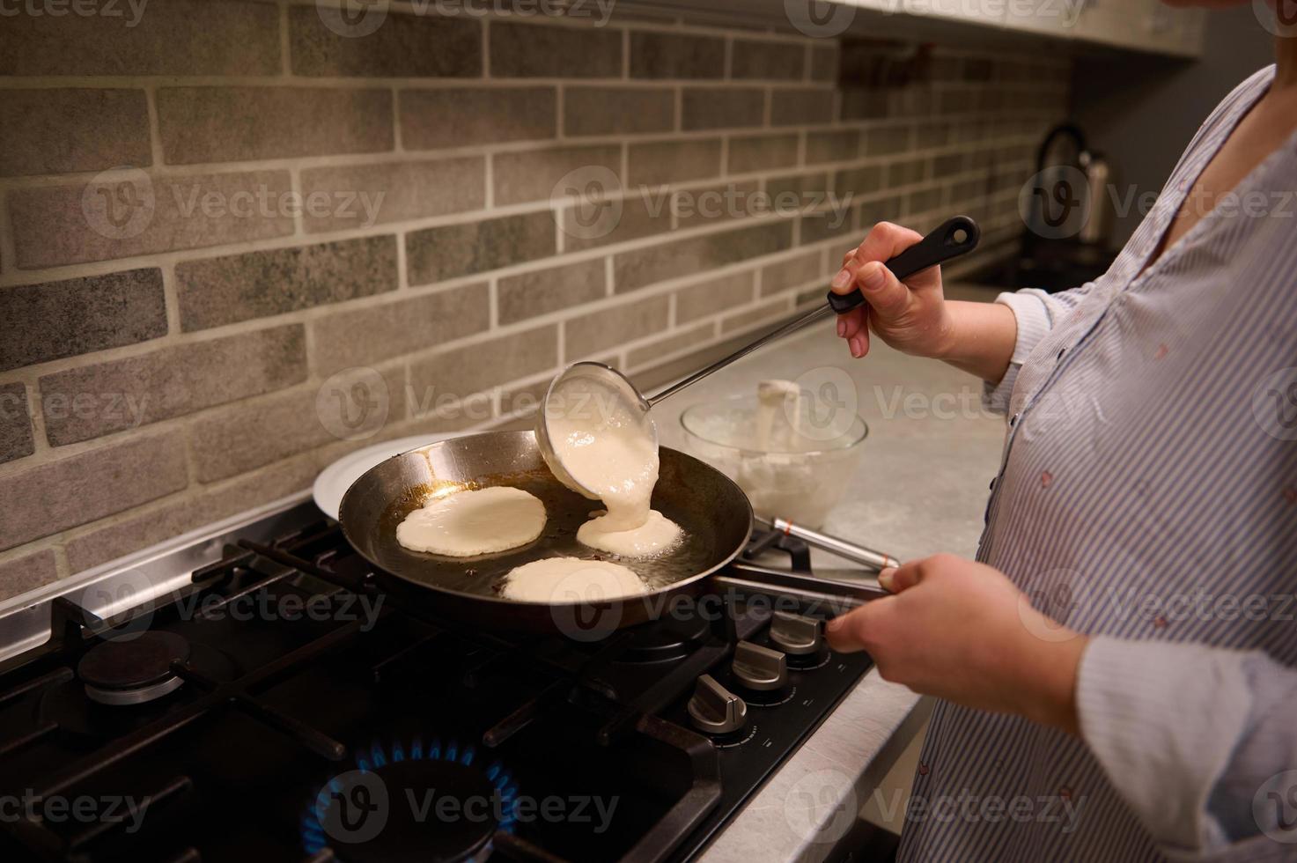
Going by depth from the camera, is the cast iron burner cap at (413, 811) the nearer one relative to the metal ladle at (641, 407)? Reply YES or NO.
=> YES
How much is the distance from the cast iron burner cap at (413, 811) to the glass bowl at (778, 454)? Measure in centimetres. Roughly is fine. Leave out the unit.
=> 43
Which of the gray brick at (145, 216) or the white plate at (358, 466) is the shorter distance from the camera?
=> gray brick
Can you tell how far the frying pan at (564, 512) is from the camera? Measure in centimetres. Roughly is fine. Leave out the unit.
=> 97
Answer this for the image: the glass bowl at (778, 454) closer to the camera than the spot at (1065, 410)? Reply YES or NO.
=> NO
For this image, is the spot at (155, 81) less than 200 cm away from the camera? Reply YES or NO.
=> YES
